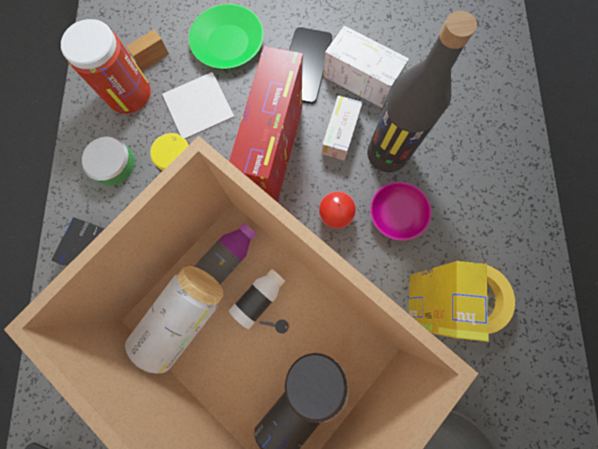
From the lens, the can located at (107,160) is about 611 mm away.
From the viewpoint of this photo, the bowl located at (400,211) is 620 mm away.
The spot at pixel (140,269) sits 504 mm from the camera.
